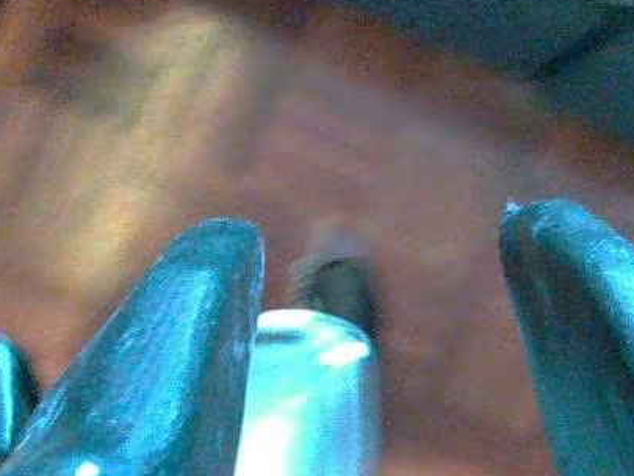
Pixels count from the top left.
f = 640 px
What's the range from the camera to the spot at x=93, y=204 (meters)? Tell me briefly.
Its depth is about 0.700 m.
At what distance from the camera does the spot at x=205, y=180 appear (meters)? Tell me briefly.
The camera is 0.690 m from the spot at x=205, y=180.
Looking at this photo, would you say the spot at x=149, y=364 is nearer to the camera than the spot at x=41, y=141? Write 1 for yes and 0 for no.
1
Tell me the distance from the viewpoint to the spot at x=421, y=256. Answer in meters. Tell me briefly.
Approximately 0.680 m.
I'd like the distance from the camera to the spot at x=351, y=259. Answer in meters. Tell me briefly.
Estimated at 0.687 m.
How far does the spot at x=421, y=256 sit from the spot at x=177, y=296 (meters)? Tell me briefly.
It's about 0.622 m.
distance from the spot at x=149, y=364 to the spot at x=205, y=180 (meters)? Tell me briefly.
I'd say 0.639 m.
I need to know: is the spot at x=177, y=296 over 0.11 m from the camera? Write 1 for yes and 0 for no.
0
